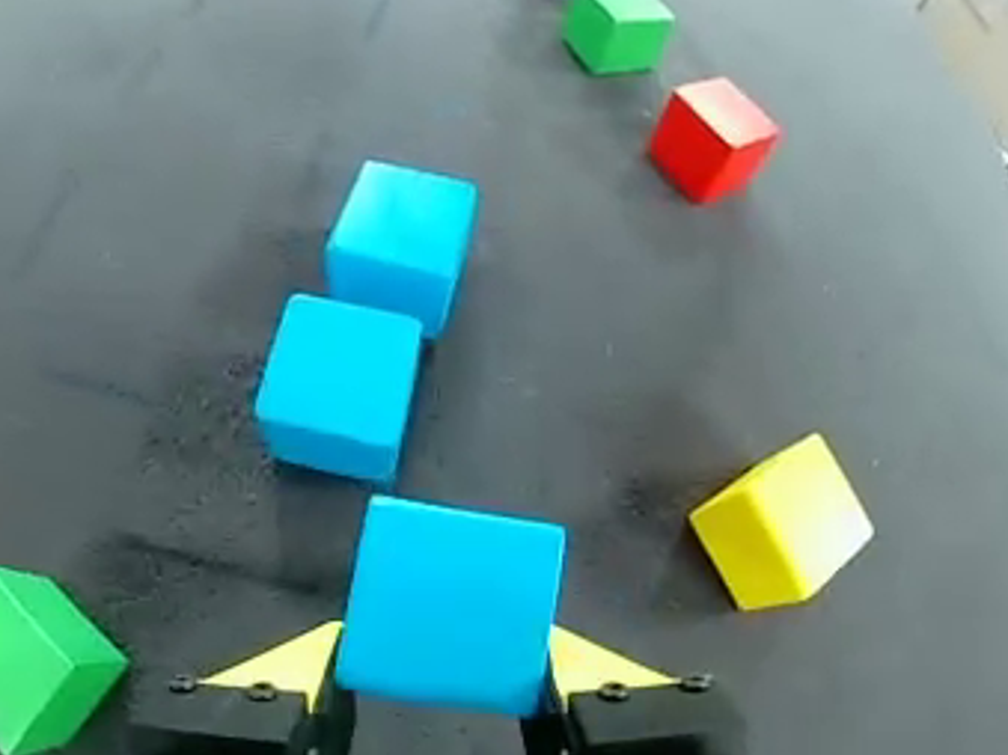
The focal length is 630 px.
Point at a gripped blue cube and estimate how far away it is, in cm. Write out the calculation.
Pixel: (456, 587)
Edges: (351, 591), (551, 623)
Span in the image = √((551 − 351)² + (623 − 591)²) = 203 px
Physical span ≈ 3.0 cm
Depth = focal length × physical span ÷ span in the image = 630 × 3.0 ÷ 203 = 9.3 cm
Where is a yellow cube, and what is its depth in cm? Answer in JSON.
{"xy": [786, 521], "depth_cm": 12.5}
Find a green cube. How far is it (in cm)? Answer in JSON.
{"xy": [28, 664], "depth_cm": 9.9}
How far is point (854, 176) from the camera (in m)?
0.22
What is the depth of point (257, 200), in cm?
18.2
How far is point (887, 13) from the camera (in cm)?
31.8
